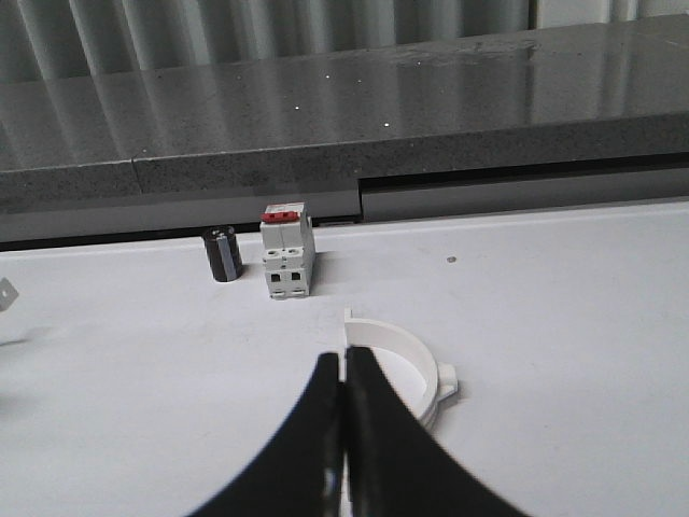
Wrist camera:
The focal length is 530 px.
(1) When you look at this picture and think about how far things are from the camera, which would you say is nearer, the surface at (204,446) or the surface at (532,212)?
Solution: I'd say the surface at (204,446).
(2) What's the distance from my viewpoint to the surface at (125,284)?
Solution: Around 51.4 cm.
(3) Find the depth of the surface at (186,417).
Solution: It's about 35.4 cm away.
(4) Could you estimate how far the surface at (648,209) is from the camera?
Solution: About 53.7 cm.
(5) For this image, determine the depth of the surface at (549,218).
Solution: The depth is 54.2 cm.
